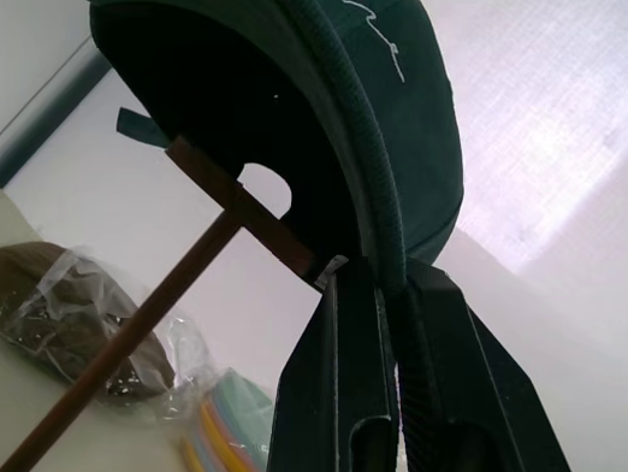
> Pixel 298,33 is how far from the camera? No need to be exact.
about 3 inches
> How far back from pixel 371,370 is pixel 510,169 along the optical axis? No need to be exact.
about 24 inches
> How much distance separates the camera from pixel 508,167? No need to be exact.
about 26 inches
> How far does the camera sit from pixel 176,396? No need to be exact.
about 20 inches
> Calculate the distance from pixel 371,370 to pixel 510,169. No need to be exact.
about 26 inches
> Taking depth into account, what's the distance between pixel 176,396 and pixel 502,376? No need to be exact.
about 20 inches
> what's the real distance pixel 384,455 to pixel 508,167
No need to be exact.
about 26 inches
